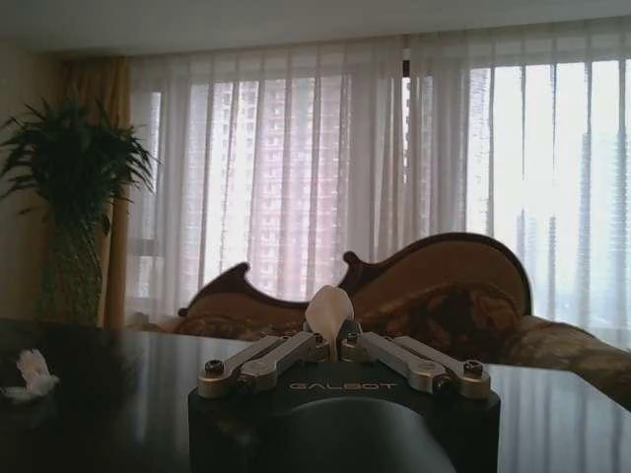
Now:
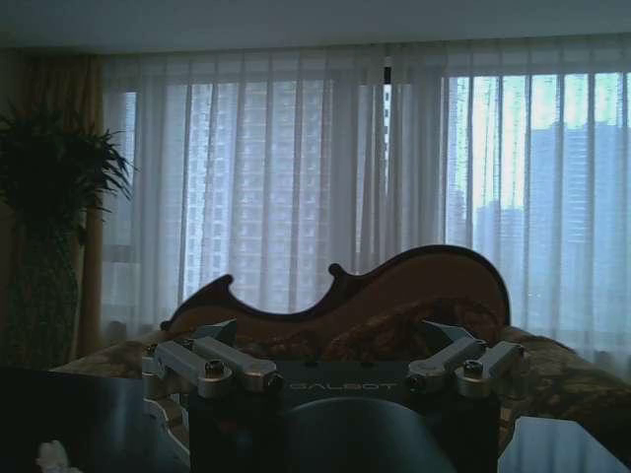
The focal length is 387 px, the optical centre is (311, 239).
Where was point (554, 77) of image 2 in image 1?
[582, 64]
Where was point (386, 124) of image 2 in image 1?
[405, 116]
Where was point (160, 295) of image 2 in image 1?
[181, 285]
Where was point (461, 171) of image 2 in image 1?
[483, 163]
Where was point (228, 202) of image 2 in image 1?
[249, 194]
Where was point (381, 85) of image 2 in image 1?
[399, 78]
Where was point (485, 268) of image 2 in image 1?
[504, 255]
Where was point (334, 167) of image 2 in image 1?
[352, 159]
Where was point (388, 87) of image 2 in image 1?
[407, 79]
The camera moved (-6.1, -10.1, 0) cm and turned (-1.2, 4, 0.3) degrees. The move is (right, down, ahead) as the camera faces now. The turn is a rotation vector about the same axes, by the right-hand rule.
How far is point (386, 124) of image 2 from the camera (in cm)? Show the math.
Match in image 1: (405, 116)
Lens distortion: small
Corrected for the turn = (405, 116) rotated by (1.2, -4, -0.3) degrees = (377, 108)
Parallax in y = 108 - 124 = -16 px
Pixels from centre = 108 - 239 = -131 px
Depth = (focal length * move down - pixels from centre * move ahead) / parallax = (387 * (-10.1) - (-131) * 0) / (-16) = (-3908.7 - 0) / (-16) = -3908.7 / (-16) = 244.3 cm
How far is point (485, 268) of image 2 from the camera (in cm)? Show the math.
Match in image 1: (504, 255)
Lens distortion: small
Corrected for the turn = (504, 255) rotated by (1.2, -4, -0.3) degrees = (471, 246)
Parallax in y = 246 - 268 = -22 px
Pixels from centre = 246 - 239 = 7 px
Depth = (focal length * move down - pixels from centre * move ahead) / parallax = (387 * (-10.1) - 7 * 0) / (-22) = (-3908.7 - 0) / (-22) = -3908.7 / (-22) = 177.7 cm
